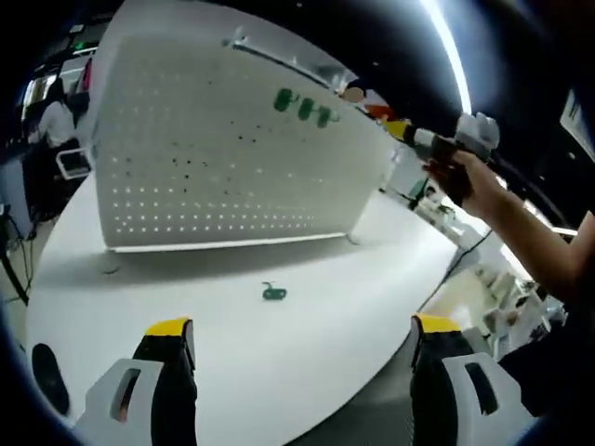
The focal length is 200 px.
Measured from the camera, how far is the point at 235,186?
1.126 ft

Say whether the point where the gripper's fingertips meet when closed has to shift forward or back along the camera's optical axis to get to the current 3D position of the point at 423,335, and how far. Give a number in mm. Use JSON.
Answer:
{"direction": "back", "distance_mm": 49}

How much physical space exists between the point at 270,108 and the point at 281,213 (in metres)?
0.23

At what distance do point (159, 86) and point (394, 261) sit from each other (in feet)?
2.59

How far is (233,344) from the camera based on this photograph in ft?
0.77

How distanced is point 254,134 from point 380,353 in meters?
0.46

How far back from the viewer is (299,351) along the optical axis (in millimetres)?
261

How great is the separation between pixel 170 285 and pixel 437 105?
462.9 centimetres

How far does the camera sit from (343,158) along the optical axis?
0.46 meters

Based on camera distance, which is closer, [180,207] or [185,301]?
[185,301]

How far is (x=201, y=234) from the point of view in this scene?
357 mm

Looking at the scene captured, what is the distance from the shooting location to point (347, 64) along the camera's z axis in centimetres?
263.4

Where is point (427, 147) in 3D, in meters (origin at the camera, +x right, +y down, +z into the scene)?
(0.187, -0.118, 0.230)

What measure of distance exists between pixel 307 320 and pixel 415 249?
0.77m

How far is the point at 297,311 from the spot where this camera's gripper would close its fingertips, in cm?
23.1

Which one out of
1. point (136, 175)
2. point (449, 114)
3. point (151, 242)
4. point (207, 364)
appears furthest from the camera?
point (449, 114)

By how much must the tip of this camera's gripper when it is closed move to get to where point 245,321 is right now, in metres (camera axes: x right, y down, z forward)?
(-0.083, 0.097, 0.152)

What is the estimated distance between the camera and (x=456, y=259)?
3.453 ft

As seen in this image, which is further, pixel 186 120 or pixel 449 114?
pixel 449 114

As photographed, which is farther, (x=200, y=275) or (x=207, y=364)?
(x=200, y=275)

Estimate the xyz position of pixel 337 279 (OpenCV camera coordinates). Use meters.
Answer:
(0.087, 0.123, 0.455)

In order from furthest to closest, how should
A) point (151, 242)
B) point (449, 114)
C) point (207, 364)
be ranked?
point (449, 114), point (151, 242), point (207, 364)

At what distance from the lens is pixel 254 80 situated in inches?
9.46

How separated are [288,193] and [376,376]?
0.41 meters

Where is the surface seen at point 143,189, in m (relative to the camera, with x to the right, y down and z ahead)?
(-0.251, -0.062, 0.238)

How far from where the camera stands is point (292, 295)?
14.32 inches

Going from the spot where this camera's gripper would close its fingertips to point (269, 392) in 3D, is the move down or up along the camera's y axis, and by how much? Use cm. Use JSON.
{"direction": "down", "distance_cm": 16.3}
